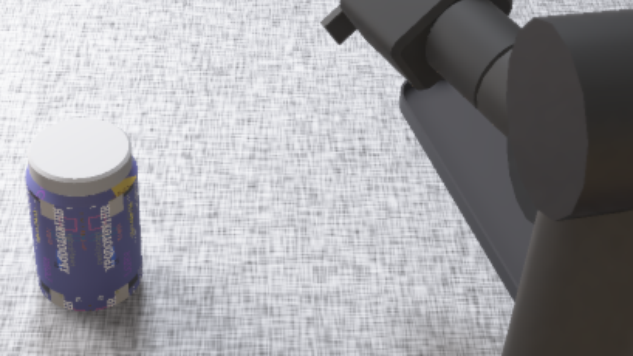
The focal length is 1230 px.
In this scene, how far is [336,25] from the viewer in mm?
760

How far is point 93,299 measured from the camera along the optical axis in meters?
0.841

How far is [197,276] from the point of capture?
2.901ft

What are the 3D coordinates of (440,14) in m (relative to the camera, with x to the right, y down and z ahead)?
(0.071, -0.094, 0.707)

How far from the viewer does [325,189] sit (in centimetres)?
96.1

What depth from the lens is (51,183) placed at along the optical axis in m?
0.781

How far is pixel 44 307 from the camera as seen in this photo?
2.810 ft

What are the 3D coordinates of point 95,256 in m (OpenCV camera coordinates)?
(-0.143, 0.050, 0.816)

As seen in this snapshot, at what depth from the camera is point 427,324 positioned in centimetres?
85.8

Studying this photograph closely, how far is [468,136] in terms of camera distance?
1.014 meters

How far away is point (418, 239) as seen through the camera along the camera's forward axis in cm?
92.3
